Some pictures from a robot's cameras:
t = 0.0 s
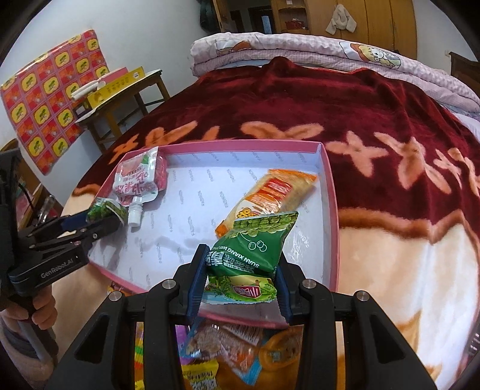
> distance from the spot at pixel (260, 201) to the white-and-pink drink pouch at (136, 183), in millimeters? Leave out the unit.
150
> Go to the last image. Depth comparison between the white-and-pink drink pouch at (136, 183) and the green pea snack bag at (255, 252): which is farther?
white-and-pink drink pouch
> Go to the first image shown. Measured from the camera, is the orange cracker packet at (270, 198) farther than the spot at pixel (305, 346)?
Yes.
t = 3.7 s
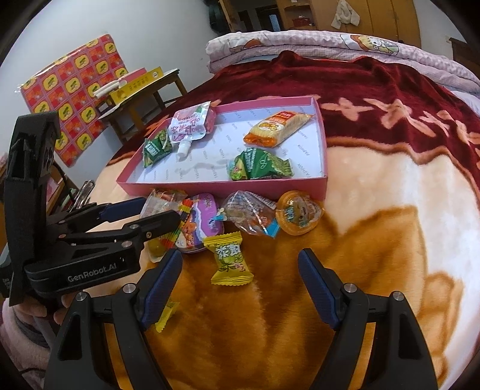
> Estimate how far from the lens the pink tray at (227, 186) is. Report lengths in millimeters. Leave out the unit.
169
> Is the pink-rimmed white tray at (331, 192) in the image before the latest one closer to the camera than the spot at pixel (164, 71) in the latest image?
Yes.
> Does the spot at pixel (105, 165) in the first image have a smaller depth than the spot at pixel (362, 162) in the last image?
No.
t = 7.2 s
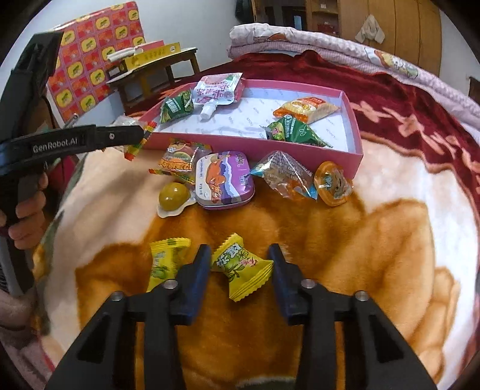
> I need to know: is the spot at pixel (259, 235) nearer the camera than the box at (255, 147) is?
Yes.
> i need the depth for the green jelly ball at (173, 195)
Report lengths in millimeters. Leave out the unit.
150
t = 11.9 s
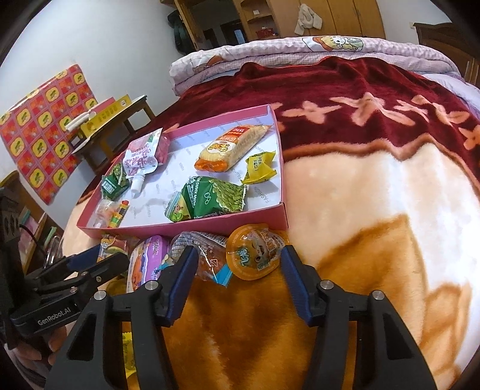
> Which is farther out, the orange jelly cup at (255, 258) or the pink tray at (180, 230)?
pink tray
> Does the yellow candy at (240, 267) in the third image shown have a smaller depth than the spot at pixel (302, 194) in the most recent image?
Yes.
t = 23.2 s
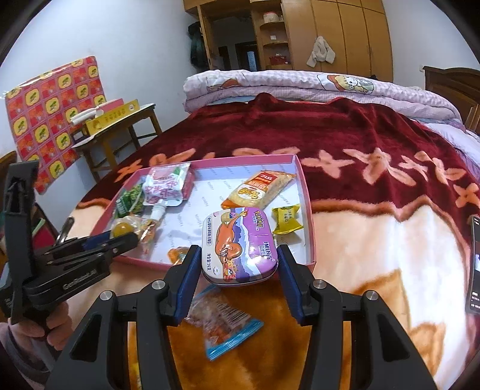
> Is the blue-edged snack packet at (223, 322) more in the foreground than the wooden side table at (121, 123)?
Yes.
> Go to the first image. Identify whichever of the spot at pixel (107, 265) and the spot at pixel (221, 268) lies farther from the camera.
spot at pixel (107, 265)
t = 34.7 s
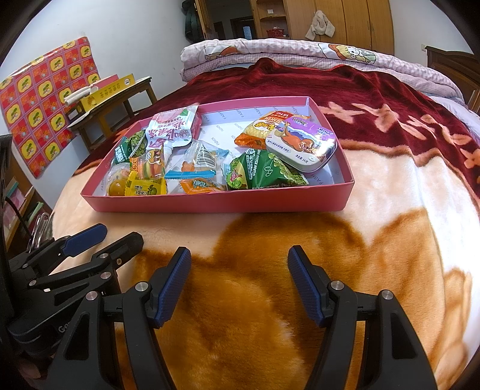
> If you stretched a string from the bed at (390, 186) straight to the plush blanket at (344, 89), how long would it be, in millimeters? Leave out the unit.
395
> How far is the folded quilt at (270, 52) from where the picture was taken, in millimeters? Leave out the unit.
714
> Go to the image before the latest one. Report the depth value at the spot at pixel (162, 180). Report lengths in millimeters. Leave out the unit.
254
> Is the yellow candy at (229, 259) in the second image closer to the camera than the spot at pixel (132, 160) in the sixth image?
Yes.
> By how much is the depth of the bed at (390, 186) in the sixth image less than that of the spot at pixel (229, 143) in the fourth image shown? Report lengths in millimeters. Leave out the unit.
59
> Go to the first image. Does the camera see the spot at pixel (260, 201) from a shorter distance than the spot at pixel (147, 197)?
Yes.
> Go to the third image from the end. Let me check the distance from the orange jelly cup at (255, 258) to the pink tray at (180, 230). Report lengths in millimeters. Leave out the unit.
62
